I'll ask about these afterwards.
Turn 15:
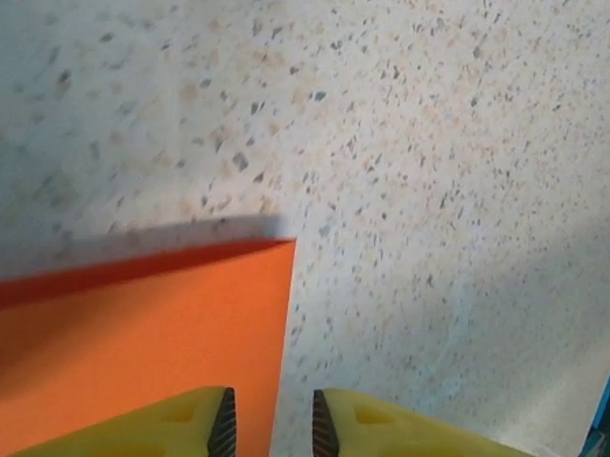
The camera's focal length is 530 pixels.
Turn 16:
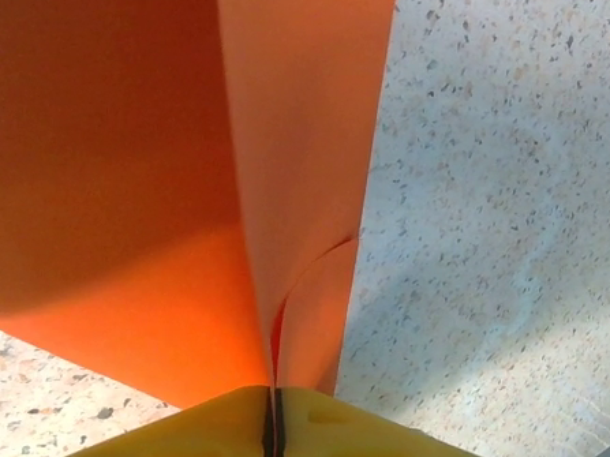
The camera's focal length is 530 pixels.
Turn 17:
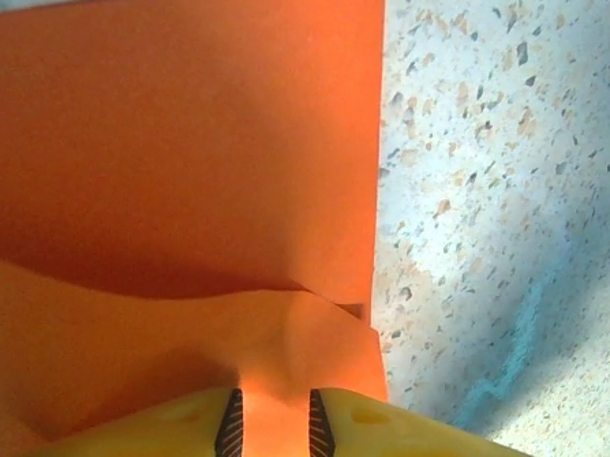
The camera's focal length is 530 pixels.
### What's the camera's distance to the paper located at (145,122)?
2.4 inches

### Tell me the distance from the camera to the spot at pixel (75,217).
2.4 inches

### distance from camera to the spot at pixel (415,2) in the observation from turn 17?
3.2 inches

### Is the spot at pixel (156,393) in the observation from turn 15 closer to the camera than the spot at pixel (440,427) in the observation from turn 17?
no

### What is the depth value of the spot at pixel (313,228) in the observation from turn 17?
3.4 inches

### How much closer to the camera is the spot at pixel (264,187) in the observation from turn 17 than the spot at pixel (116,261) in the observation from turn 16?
1.1 inches

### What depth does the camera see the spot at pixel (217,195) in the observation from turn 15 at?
4.8 inches

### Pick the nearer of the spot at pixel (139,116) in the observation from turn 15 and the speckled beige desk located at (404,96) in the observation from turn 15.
the spot at pixel (139,116) in the observation from turn 15

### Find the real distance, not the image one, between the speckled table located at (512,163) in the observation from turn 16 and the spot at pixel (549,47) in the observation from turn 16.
1.5 inches

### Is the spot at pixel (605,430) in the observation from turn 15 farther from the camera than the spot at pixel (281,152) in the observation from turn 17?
yes

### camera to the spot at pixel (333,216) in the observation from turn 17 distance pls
3.4 inches

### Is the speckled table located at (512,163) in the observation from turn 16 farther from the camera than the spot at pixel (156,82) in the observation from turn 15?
yes

